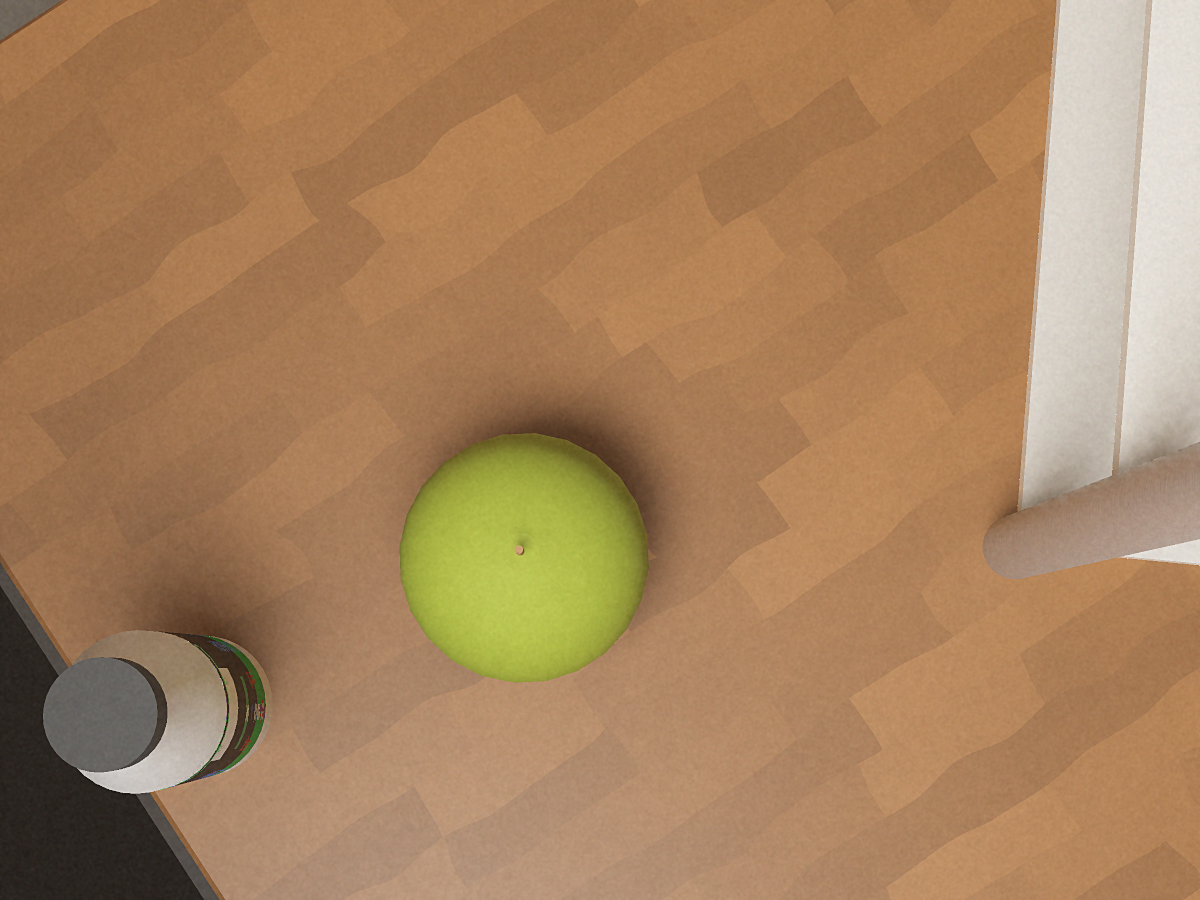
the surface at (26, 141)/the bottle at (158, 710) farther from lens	the surface at (26, 141)
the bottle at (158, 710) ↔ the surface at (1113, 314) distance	13.4 inches
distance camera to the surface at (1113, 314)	27.7 inches
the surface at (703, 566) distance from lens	27.6 inches
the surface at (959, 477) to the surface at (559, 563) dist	6.0 inches
